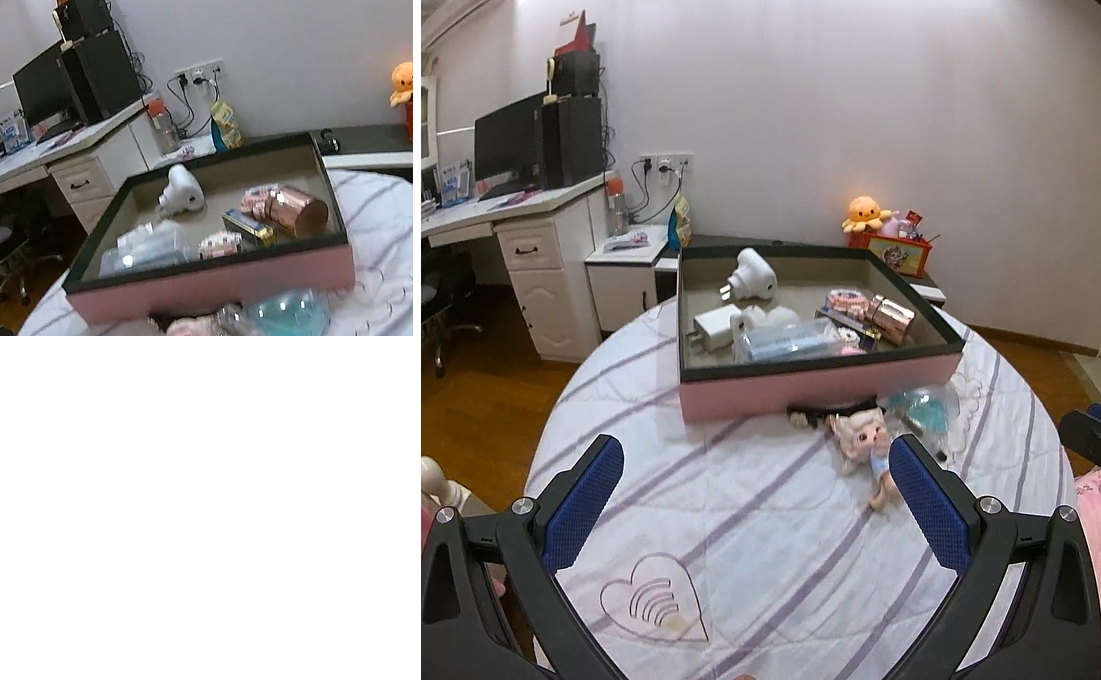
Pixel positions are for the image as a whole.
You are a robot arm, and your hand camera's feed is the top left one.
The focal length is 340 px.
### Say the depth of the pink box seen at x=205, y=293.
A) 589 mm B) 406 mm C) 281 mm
C

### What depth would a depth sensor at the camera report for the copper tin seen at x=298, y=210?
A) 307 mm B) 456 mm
A

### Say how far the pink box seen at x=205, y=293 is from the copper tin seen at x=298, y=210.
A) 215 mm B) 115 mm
B

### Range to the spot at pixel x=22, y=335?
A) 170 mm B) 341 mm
B

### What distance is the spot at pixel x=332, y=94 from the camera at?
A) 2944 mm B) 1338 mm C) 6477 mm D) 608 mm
B

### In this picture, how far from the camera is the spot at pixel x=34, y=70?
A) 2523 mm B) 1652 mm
B

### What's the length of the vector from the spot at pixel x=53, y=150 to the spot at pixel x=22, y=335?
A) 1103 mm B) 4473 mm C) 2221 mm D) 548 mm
A

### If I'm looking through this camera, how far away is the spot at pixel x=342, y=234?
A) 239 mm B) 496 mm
A

